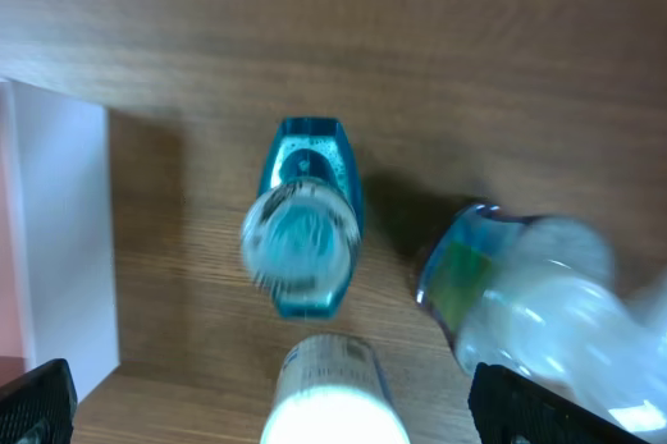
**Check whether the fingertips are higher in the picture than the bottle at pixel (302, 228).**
no

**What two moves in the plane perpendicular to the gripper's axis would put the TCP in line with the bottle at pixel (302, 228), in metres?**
right 0.005, up 0.026

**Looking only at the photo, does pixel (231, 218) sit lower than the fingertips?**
no

